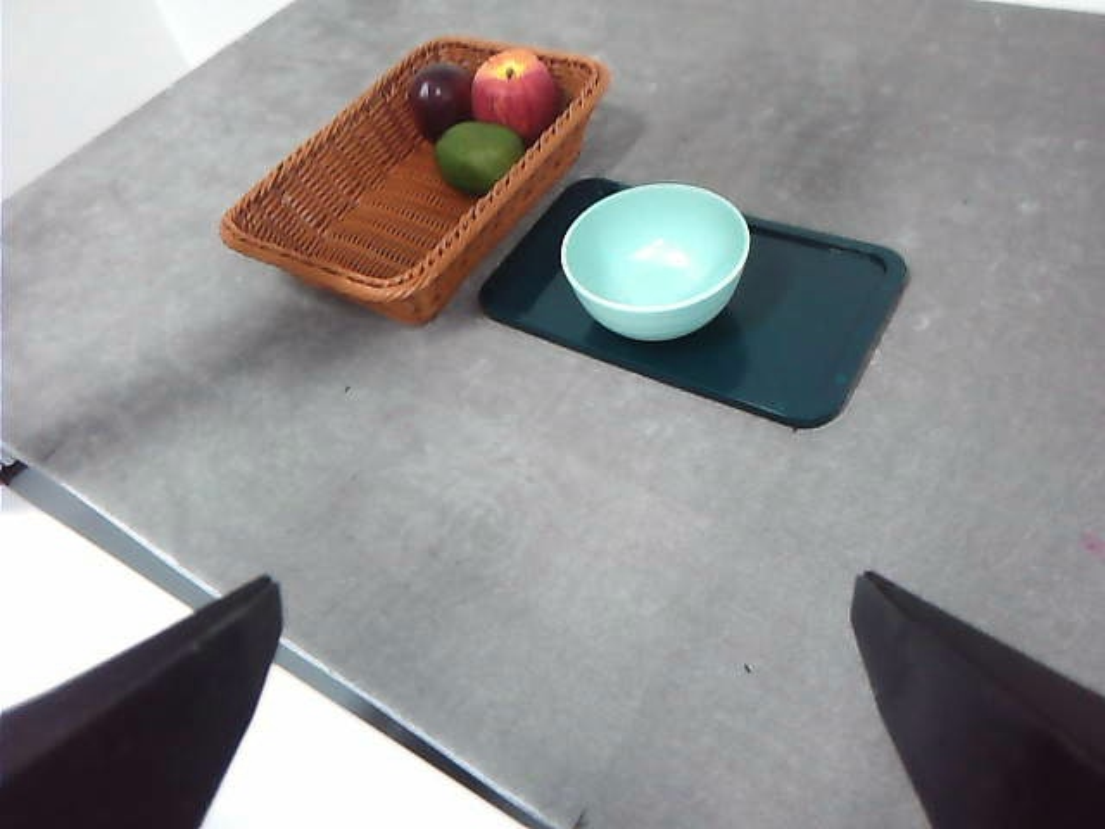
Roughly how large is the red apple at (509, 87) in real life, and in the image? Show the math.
Actual size: about 7.0 cm
Opposite edges: (476, 72), (558, 110)
Apparent size = sqrt((558 - 476)^2 + (110 - 72)^2) = 90 px
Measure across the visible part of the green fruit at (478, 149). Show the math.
Actual size: about 5.9 cm
Opposite edges: (447, 181), (502, 126)
Apparent size = sqrt((502 - 447)^2 + (181 - 126)^2) = 78 px
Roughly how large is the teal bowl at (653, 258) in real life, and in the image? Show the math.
Actual size: about 12.0 cm
Opposite edges: (579, 299), (741, 218)
Apparent size = sqrt((741 - 579)^2 + (299 - 218)^2) = 181 px
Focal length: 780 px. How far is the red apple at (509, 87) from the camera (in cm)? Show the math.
Distance from the camera = focal length * actual size / apparent size = 780 * 7.0 / 90 = 60.7 cm
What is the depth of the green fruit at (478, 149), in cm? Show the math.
Distance from the camera = focal length * actual size / apparent size = 780 * 5.9 / 78 = 59.0 cm
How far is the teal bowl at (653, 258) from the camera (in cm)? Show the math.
Distance from the camera = focal length * actual size / apparent size = 780 * 12.0 / 181 = 51.7 cm
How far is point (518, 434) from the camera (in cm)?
49.5
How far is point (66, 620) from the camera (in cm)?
46.3
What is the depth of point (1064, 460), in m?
0.429
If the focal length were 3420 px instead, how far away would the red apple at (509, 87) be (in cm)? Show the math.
Distance from the camera = focal length * actual size / apparent size = 3420 * 7.0 / 90 = 266.0 cm
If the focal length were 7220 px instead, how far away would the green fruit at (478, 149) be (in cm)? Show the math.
Distance from the camera = focal length * actual size / apparent size = 7220 * 5.9 / 78 = 546.1 cm
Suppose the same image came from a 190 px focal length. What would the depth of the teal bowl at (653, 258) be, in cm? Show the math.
Distance from the camera = focal length * actual size / apparent size = 190 * 12.0 / 181 = 12.6 cm
